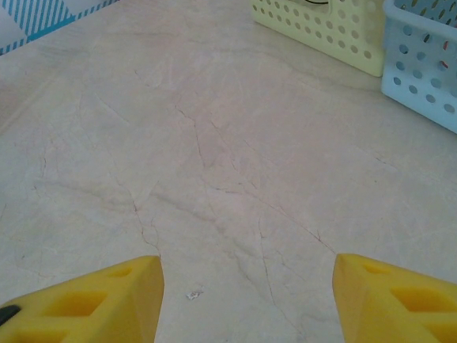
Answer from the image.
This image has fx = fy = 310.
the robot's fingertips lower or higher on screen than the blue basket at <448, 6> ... lower
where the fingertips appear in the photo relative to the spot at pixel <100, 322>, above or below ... above
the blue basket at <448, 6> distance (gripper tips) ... 29.1 cm
